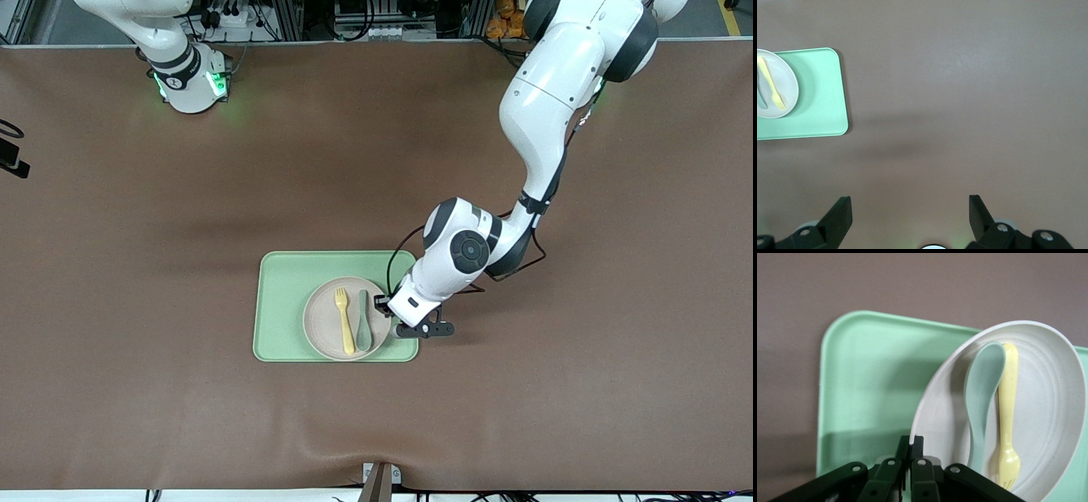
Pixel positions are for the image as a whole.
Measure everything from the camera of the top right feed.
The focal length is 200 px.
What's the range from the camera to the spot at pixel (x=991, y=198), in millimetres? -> 654 mm from the camera.
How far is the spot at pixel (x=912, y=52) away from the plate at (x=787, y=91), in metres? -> I get 0.409 m.
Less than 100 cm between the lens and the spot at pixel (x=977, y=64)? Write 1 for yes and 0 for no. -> 1
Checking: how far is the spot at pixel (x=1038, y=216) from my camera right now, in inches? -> I'd say 25.8 in.
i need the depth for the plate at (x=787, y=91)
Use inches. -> Its depth is about 24.4 in.
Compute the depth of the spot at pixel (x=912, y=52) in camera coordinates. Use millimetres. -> The spot at pixel (x=912, y=52) sits about 579 mm away.
